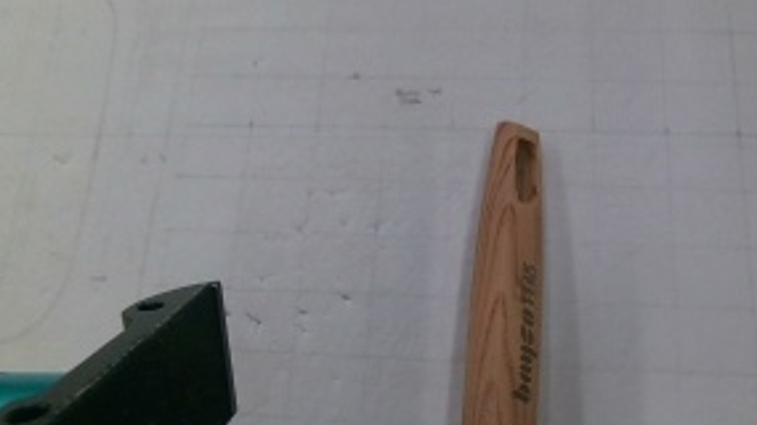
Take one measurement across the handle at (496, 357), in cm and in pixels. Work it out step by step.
Actual size ≈ 2.1 cm
Opposite edges: (466, 355), (540, 360)
Apparent size = √((540 − 466)² + (360 − 355)²) = 74 px
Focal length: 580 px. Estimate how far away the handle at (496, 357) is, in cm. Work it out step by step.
Depth = focal length × actual size / apparent size = 580 × 2.1 / 74 = 16.5 cm
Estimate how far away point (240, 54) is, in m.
0.210
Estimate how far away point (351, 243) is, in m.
0.190
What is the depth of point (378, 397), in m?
0.178
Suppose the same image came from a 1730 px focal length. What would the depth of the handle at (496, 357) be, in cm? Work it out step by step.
Depth = focal length × actual size / apparent size = 1730 × 2.1 / 74 = 49.1 cm
